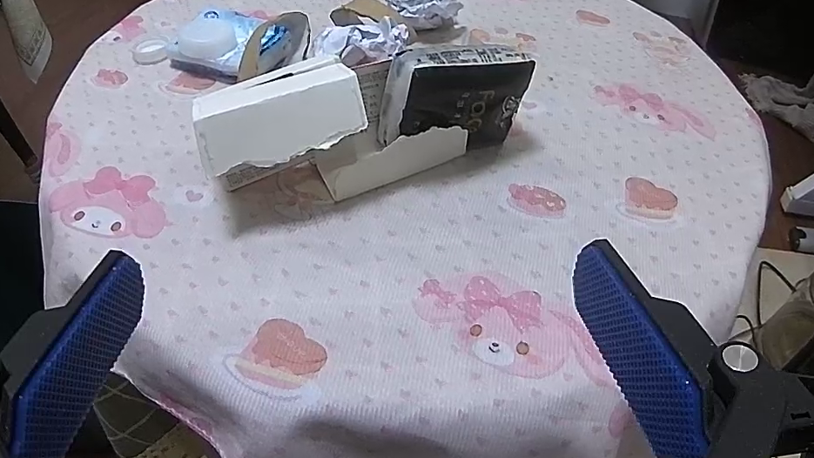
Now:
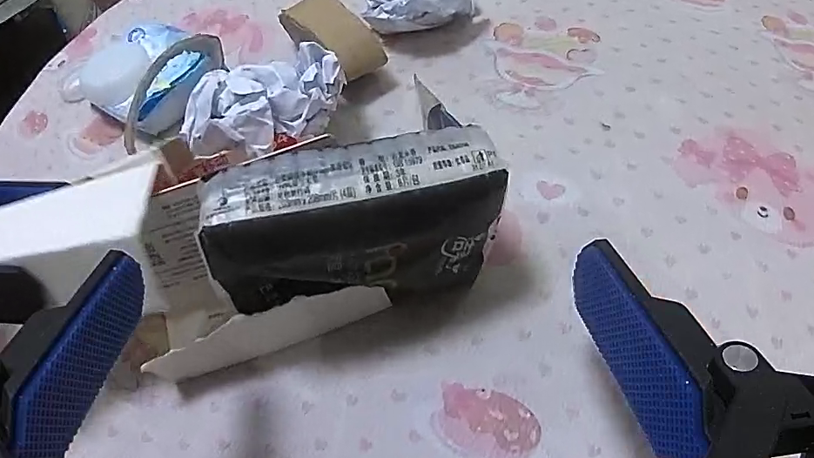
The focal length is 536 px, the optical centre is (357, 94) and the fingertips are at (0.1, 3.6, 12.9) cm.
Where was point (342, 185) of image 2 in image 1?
[471, 57]
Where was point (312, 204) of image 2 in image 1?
[461, 63]
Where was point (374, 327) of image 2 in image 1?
[452, 167]
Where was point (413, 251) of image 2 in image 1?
[495, 99]
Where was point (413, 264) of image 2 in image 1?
[491, 110]
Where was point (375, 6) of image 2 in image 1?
[401, 9]
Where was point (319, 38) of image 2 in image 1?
[385, 18]
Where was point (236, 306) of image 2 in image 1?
[401, 131]
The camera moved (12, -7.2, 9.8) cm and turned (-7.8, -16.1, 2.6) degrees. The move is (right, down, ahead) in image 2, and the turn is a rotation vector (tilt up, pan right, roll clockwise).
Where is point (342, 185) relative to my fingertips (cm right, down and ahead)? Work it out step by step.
Same point in image 1: (471, 57)
Lens distortion: small
Corrected for the turn = (471, 57) rotated by (7.8, 16.1, -2.6) degrees = (644, -36)
Disparity in x = 644 − 342 = 302 px
Pixels from centre = 644 − 357 = 287 px
Depth = (focal length × move right − pixels from centre × move ahead) ÷ disparity = (536 × 12 − 287 × 9.8) ÷ 302 = (6432 − 2812.6) ÷ 302 = 3619.4 ÷ 302 = 12.0 cm
Right of the camera = (x − centre x) × depth ÷ focal length = (342 − 357) × 12.0 ÷ 536 = -0.3 cm
Down from the camera = (y − centre y) × depth ÷ focal length = (185 − 94) × 12.0 ÷ 536 = 2.0 cm
From the fingertips = (right, down, depth) − fingertips = (-0.3, 2.0, 12.0) − (0.1, 3.6, 12.9) = (-0.4, -1.6, -0.9) cm
Between the fingers? maybe
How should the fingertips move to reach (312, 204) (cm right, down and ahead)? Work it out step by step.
Same point in image 1: (461, 63)
Lens distortion: small
Corrected for the turn = (461, 63) rotated by (7.8, 16.1, -2.6) degrees = (632, -28)
Disparity in x = 632 − 312 = 320 px
Pixels from centre = 632 − 357 = 275 px
Depth = (focal length × move right − pixels from centre × move ahead) ÷ disparity = (536 × 12 − 275 × 9.8) ÷ 320 = (6432 − 2695) ÷ 320 = 3737 ÷ 320 = 11.7 cm
Right of the camera = (x − centre x) × depth ÷ focal length = (312 − 357) × 11.7 ÷ 536 = -1.0 cm
Down from the camera = (y − centre y) × depth ÷ focal length = (204 − 94) × 11.7 ÷ 536 = 2.4 cm
From the fingertips = (right, down, depth) − fingertips = (-1.0, 2.4, 11.7) − (0.1, 3.6, 12.9) = (-1.1, -1.2, -1.2) cm
Between the fingers? maybe
